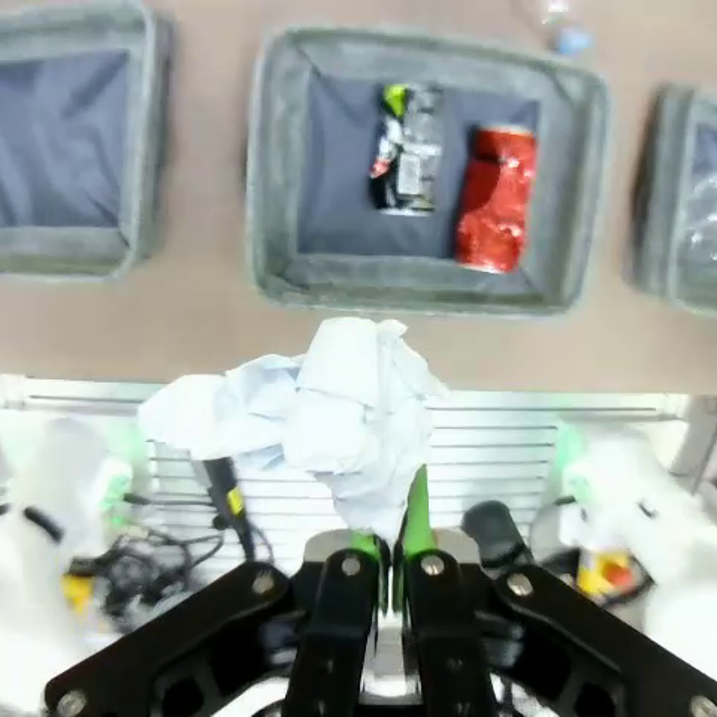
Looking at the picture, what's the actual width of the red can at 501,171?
~2.3 inches
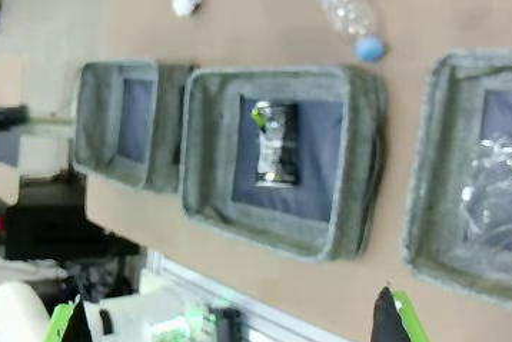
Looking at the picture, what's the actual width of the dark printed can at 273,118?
~2.0 inches
